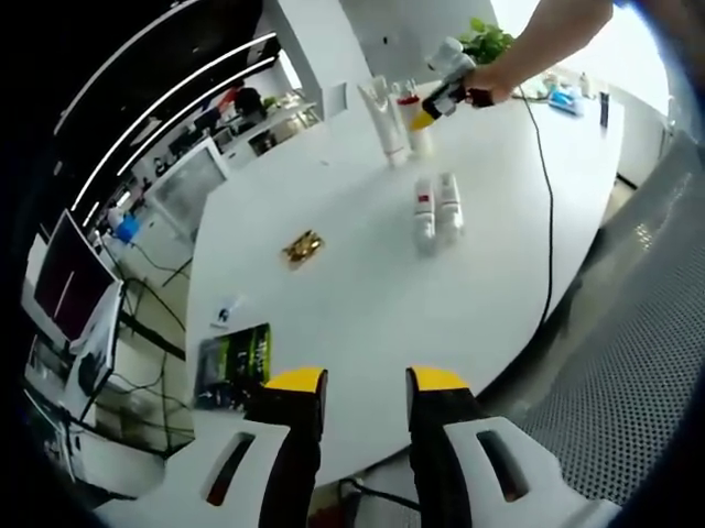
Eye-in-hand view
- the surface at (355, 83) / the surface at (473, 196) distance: 2.87 m
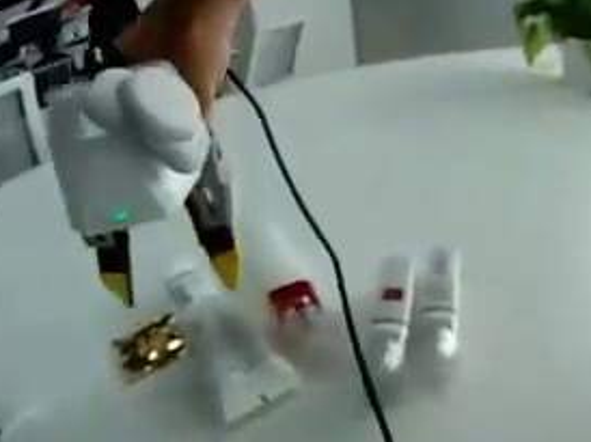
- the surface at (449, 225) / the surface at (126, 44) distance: 0.35 m
